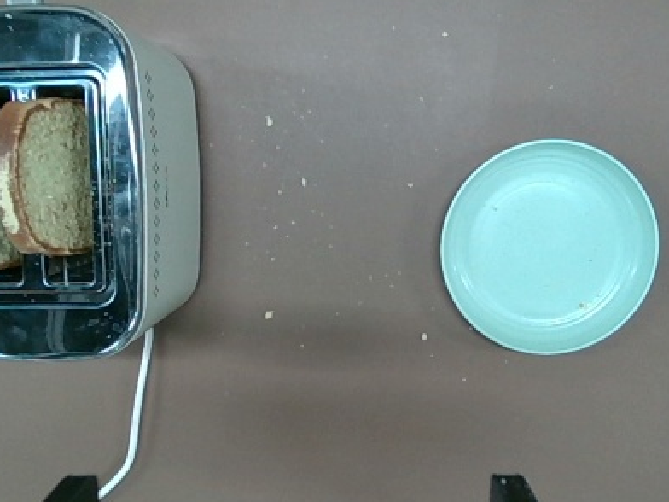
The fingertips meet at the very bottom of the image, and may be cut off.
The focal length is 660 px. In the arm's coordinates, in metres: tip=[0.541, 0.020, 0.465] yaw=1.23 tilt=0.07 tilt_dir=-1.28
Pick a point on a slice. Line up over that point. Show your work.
Slice: pixel (43, 140)
Where the gripper would land: (356, 238)
Offset right in the image ≈ -0.199 m
Offset up in the image ≈ 0.093 m
Image right, in the arm's axes = (cos(yaw), sin(yaw)) = (cos(1.23), sin(1.23)) = (0.334, 0.942)
Image up, in the arm's axes = (-sin(yaw), cos(yaw)) = (-0.942, 0.334)
Move = offset right · image right + offset up · image up = -0.199 · (0.334, 0.942) + 0.093 · (-0.942, 0.334) = (-0.154, -0.156) m
New position = tip + move = (0.541, 0.020) + (-0.154, -0.156) = (0.387, -0.136) m
Length of the move = √((-0.154)² + (-0.156)²) = 0.219 m
Already lined up (within 0.02 m)? 0.219 ≥ 0.02, so no
